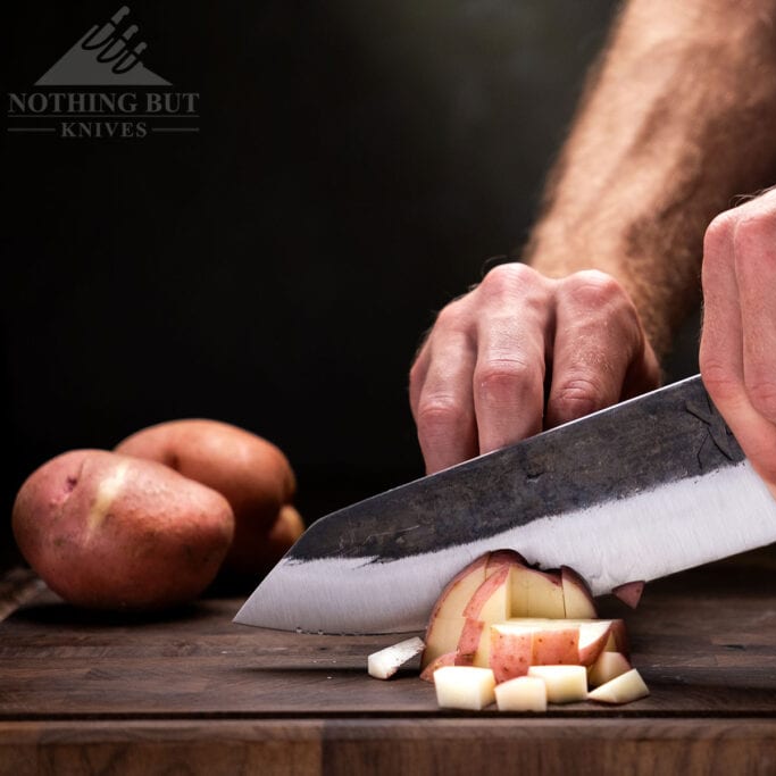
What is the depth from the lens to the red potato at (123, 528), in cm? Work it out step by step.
Edge pixels: (11, 525), (235, 525)
Real size across the line of sight ≈ 7.7 cm
Size in pixels = 235 - 11 = 224 px
Focal length ≈ 2710 px
Distance from the camera = focal length × real size / size in pixels = 2710 × 7.7 / 224 = 93.2 cm
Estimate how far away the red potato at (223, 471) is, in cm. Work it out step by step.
Edge pixels: (151, 426), (281, 556)
Real size across the line of sight ≈ 6.8 cm
Size in pixels = √((281 - 151)² + (556 - 426)²) = 184 px
Distance from the camera = focal length × real size / size in pixels = 2710 × 6.8 / 184 = 100.2 cm
